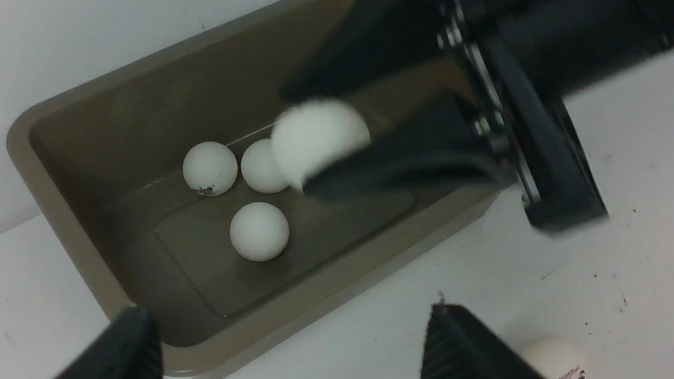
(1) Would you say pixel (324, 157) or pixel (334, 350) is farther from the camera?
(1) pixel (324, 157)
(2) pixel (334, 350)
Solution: 2
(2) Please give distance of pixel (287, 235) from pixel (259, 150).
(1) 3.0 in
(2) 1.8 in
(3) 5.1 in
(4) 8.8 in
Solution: 1
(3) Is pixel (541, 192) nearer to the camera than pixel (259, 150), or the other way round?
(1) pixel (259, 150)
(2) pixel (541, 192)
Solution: 2
